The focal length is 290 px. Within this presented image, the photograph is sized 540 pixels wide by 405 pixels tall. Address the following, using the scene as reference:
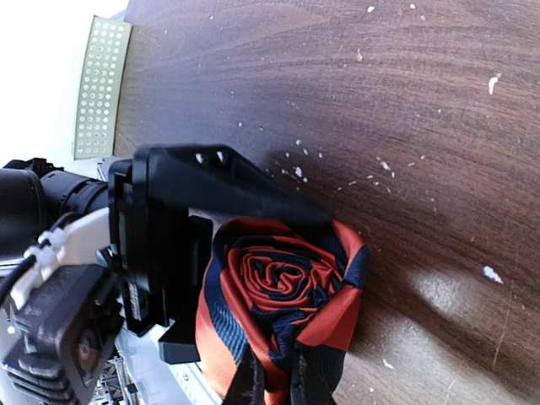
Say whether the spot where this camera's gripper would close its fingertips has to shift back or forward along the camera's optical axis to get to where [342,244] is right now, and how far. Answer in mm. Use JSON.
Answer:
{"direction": "forward", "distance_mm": 27}

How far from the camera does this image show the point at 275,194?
0.12 m

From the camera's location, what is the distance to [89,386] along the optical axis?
0.231 ft

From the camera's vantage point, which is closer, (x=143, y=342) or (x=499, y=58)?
(x=499, y=58)

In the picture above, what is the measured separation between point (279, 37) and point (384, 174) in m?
0.10

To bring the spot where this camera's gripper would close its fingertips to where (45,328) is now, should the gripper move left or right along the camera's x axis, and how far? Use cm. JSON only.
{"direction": "left", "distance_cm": 6.3}

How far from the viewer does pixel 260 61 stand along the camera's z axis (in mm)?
167

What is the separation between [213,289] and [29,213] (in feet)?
0.38

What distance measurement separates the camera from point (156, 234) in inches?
4.83

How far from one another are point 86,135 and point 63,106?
22.6 cm

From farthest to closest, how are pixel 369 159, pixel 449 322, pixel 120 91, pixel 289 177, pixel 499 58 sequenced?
pixel 120 91 > pixel 289 177 > pixel 369 159 > pixel 449 322 > pixel 499 58

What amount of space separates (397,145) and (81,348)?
13.9 cm

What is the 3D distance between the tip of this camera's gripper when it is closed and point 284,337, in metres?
0.01

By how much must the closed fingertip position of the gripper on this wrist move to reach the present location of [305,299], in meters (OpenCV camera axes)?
(0.010, -0.017, 0.012)

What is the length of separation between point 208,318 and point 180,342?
1.83 inches

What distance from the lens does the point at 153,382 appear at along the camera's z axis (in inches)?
16.86

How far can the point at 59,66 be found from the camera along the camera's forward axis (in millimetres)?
501

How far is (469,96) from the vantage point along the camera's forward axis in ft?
0.27

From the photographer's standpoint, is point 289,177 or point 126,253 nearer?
point 126,253

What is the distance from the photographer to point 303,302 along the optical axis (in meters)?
0.10

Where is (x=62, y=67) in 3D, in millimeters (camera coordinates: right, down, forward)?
(-512, -323, 505)

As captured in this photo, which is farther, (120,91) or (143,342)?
(120,91)

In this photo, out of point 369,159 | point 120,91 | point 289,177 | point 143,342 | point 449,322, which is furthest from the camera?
point 120,91

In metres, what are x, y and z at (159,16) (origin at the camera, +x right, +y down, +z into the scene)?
(-0.160, -0.256, 0.318)

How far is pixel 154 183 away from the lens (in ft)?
0.36

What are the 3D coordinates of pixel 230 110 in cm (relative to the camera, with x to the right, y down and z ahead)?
(-3.0, -6.3, 19.3)

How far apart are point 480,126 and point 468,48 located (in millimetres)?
31
